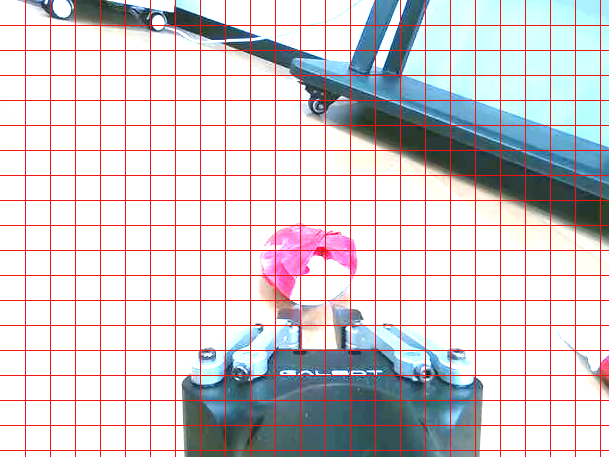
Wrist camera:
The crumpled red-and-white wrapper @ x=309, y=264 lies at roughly 23.3 centimeters from the camera.
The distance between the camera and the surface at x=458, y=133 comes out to 56.0 centimeters.
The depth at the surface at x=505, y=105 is 90.7 centimeters.
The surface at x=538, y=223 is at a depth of 52.5 centimeters.
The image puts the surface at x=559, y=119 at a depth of 86.6 centimeters.
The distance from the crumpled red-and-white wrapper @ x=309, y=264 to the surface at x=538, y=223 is 44.4 centimeters.
